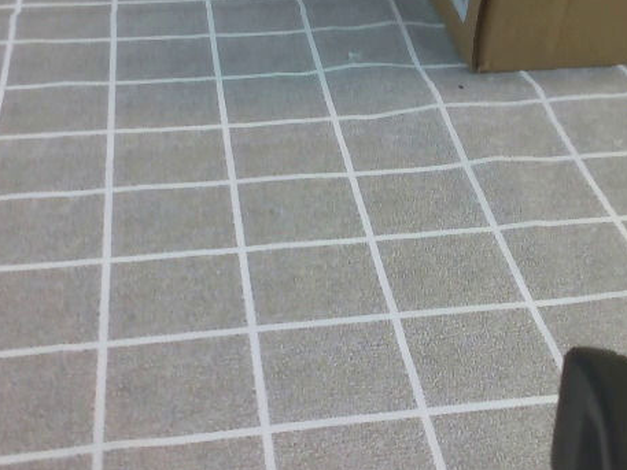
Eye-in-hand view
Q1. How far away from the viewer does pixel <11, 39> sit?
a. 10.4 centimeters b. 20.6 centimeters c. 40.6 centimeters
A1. c. 40.6 centimeters

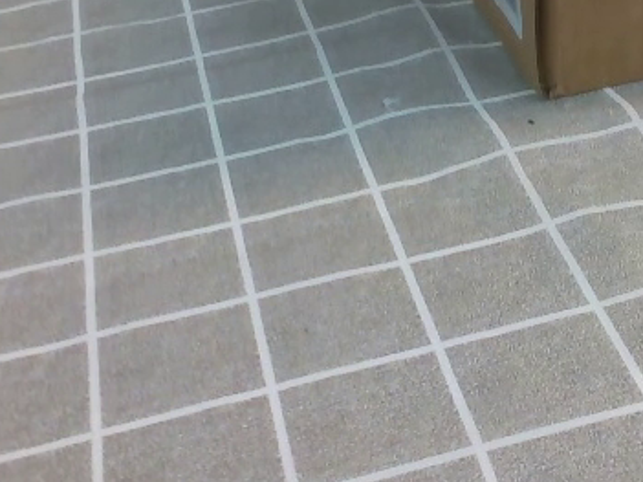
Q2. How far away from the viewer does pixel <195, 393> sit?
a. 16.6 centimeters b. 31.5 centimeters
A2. b. 31.5 centimeters

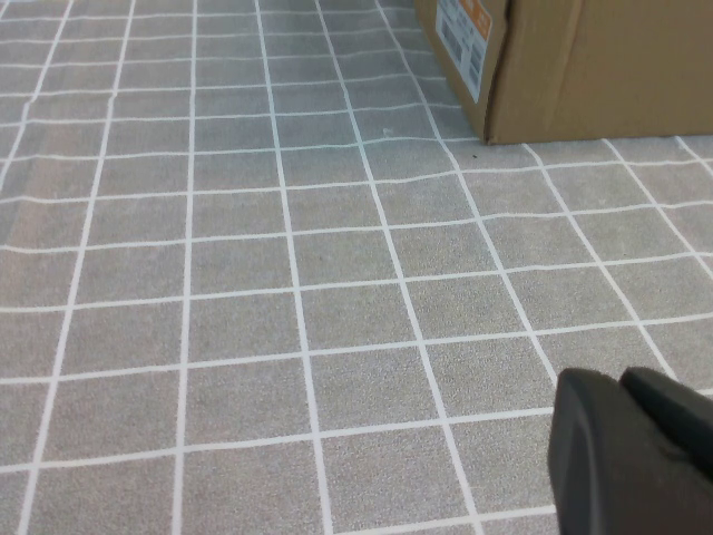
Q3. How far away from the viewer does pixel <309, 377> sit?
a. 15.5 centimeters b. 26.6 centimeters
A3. b. 26.6 centimeters

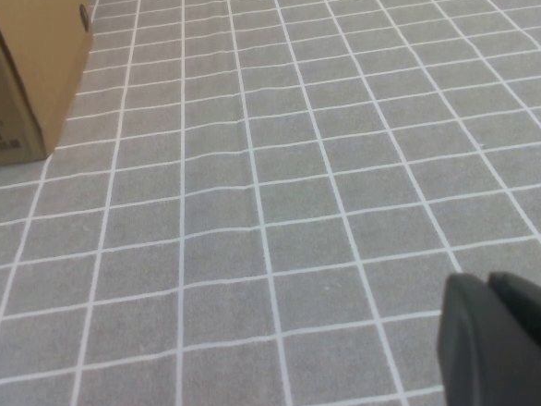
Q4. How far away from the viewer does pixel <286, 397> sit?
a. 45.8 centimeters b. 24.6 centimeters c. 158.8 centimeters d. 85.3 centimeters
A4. b. 24.6 centimeters

